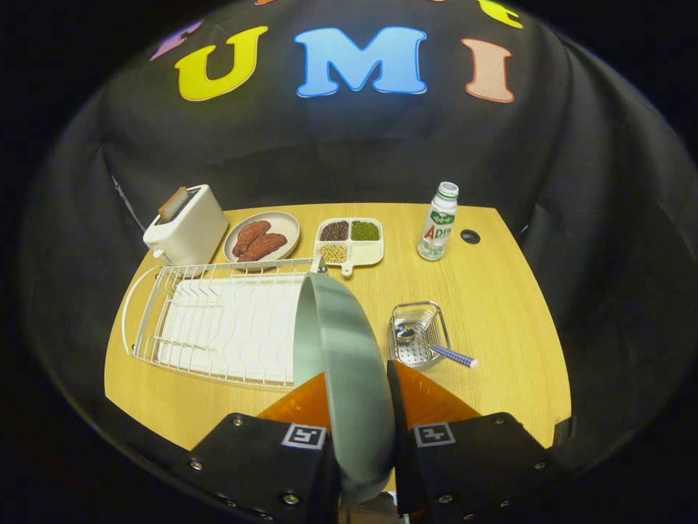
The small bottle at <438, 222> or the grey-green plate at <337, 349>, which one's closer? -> The grey-green plate.
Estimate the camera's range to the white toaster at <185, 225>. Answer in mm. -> 438 mm.
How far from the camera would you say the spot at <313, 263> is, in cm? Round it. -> 42 cm.
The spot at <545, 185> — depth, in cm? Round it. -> 59 cm.
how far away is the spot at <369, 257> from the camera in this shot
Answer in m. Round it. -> 0.51 m.
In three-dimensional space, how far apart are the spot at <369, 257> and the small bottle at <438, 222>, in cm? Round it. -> 17 cm.
